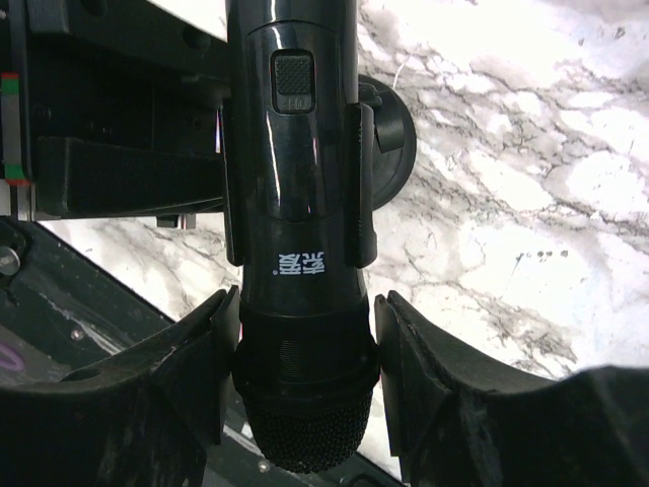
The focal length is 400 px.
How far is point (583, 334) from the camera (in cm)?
34.3
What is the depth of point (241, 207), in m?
0.116
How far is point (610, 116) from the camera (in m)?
0.298
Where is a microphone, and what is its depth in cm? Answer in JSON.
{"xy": [298, 131], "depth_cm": 10.6}
